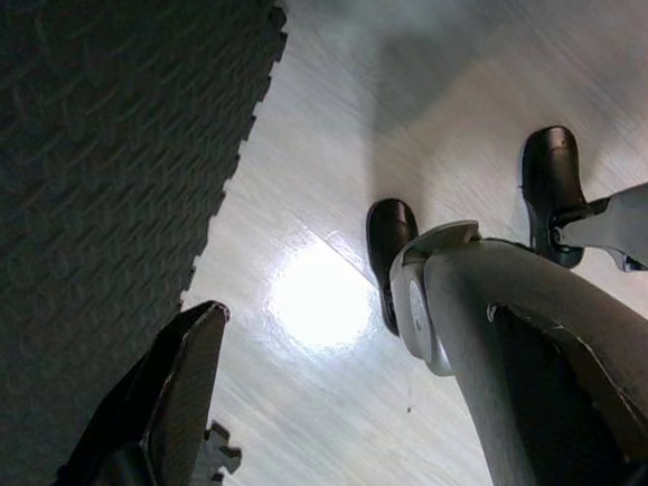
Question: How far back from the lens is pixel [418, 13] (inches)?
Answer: 22.1 in from the camera.

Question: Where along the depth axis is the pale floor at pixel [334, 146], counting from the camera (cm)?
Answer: I'd say 59.9 cm.

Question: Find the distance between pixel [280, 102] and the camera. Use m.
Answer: Its depth is about 0.592 m.

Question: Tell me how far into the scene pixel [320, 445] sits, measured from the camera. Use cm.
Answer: Roughly 70.6 cm from the viewpoint.

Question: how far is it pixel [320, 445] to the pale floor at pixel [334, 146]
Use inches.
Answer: ~17.9 in

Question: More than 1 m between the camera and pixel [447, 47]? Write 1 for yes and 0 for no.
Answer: 0

